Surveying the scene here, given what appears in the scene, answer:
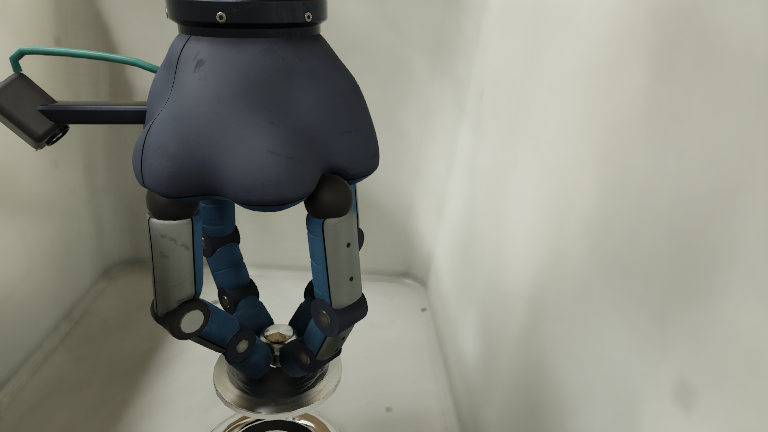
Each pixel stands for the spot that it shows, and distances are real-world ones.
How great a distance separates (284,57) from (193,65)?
0.101 ft

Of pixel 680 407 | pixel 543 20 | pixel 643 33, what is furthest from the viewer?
pixel 543 20

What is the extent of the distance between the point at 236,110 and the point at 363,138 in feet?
0.167

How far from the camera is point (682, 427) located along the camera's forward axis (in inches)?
5.46

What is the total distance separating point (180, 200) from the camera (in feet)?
0.594

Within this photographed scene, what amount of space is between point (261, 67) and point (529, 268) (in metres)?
0.161

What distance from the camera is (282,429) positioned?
31.7 centimetres

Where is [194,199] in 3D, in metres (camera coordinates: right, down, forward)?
(-0.069, -0.006, 0.183)

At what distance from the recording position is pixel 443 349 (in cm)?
39.5

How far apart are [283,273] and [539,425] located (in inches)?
12.35

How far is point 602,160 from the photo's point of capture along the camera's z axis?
0.196 m

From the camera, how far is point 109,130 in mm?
427

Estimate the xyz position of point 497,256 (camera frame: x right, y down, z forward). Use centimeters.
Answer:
(6.8, 2.4, 30.0)

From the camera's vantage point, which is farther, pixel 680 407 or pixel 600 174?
pixel 600 174

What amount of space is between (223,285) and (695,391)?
21.4 centimetres

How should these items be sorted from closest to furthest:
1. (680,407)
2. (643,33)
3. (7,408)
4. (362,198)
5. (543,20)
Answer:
1. (680,407)
2. (643,33)
3. (543,20)
4. (7,408)
5. (362,198)

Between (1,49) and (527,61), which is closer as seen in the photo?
(527,61)

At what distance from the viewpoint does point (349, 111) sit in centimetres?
19.1

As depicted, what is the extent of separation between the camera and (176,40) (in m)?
0.183

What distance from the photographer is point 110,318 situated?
0.401 metres

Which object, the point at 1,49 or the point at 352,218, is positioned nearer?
the point at 352,218

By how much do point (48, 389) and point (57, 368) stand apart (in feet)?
0.067

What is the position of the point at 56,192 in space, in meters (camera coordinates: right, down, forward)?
(-0.249, -0.018, 0.379)
